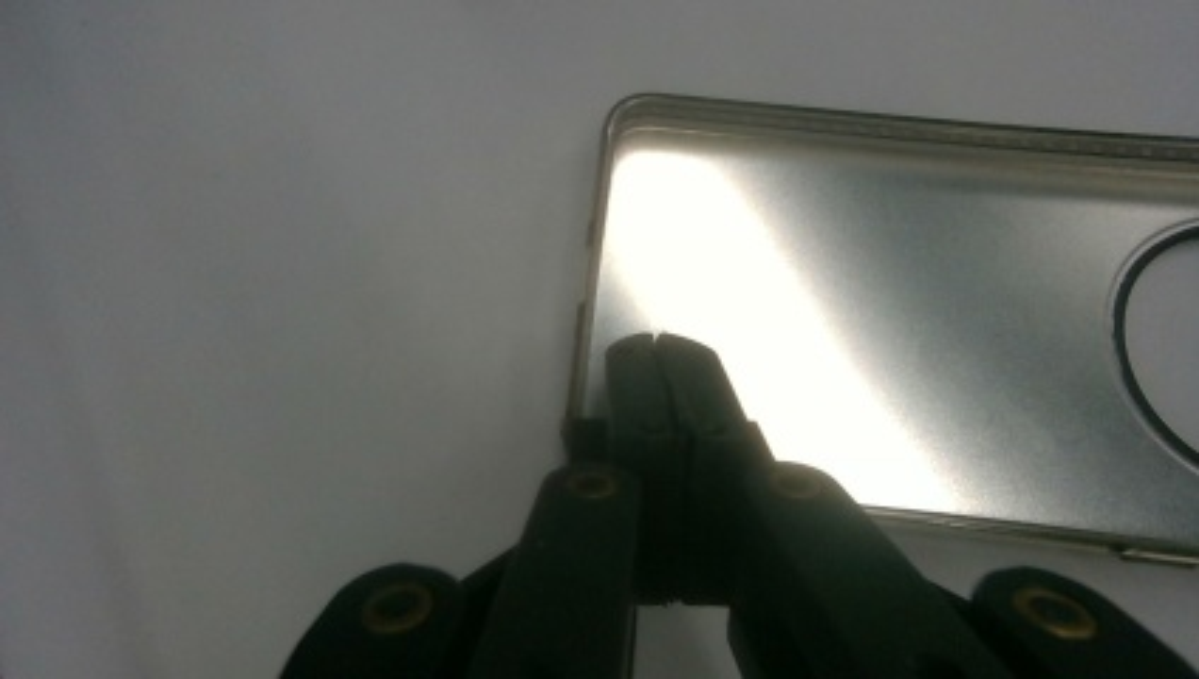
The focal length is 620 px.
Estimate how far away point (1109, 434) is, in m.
0.116
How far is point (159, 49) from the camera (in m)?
0.140
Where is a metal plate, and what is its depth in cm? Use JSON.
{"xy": [892, 256], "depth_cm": 12.6}
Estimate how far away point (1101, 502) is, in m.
0.113
